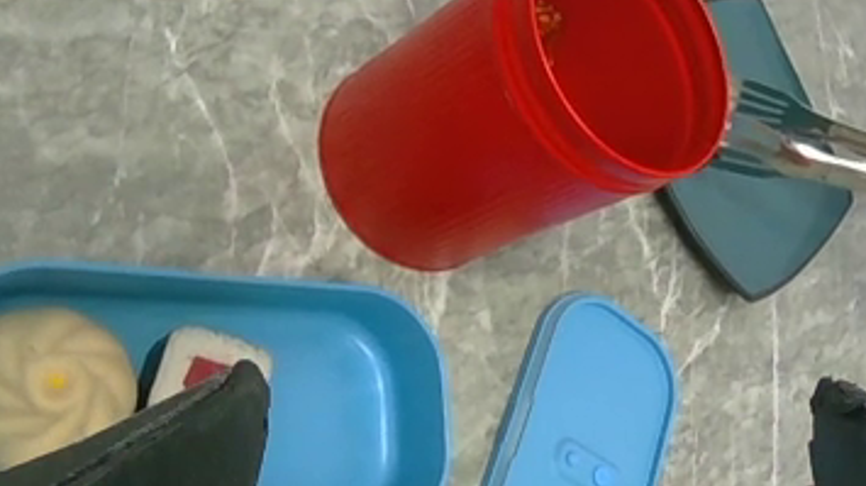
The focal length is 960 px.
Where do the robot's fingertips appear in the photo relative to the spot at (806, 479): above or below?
Above.
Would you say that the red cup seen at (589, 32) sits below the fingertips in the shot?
No.
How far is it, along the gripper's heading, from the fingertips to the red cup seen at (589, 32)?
276 mm.
